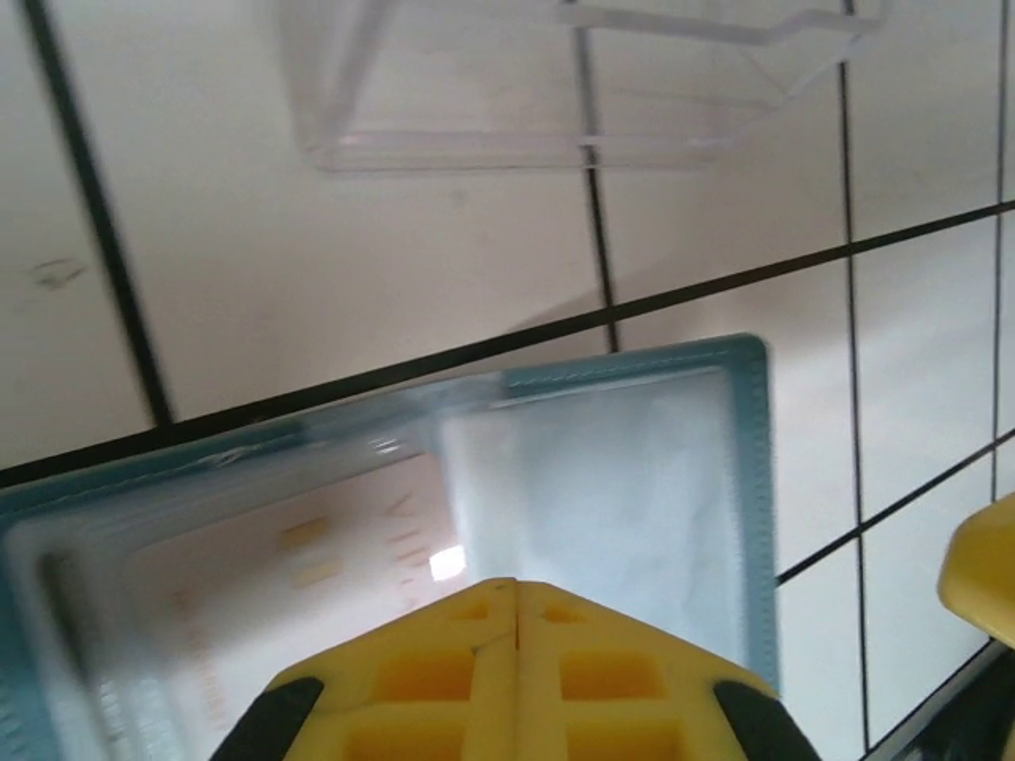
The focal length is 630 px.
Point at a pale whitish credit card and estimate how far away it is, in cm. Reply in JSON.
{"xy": [251, 593], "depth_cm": 10.9}
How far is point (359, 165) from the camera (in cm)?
11.9
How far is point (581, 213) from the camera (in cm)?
14.6
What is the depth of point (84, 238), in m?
0.100
